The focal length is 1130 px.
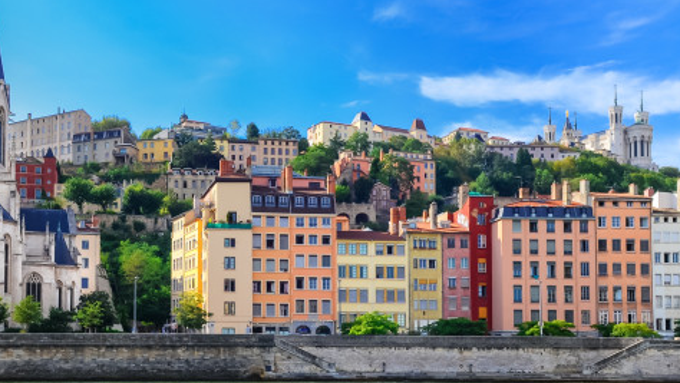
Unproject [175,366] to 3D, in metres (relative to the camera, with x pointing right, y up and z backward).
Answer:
(-10.46, -11.15, -71.89)

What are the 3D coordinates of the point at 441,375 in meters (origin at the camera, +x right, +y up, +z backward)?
(6.58, -11.96, -73.50)

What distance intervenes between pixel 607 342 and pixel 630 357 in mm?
1785

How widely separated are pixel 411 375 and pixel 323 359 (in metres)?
5.78

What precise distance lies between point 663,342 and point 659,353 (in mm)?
833

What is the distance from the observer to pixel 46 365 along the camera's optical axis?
231 ft

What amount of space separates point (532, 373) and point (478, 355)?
3812mm

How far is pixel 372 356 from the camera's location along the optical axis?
7360cm

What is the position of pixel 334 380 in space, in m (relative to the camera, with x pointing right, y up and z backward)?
(-0.32, -12.22, -72.80)

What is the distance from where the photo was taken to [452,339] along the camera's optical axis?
7403 cm

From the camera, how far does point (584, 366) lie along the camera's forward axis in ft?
245

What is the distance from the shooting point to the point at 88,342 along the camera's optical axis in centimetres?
7086

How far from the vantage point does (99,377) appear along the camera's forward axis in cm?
7083

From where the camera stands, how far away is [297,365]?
7303cm

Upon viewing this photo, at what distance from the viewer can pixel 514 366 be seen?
244ft

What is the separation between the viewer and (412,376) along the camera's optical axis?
73434 mm

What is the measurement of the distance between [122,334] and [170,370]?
3.77 meters

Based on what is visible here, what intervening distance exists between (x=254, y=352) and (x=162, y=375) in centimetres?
598
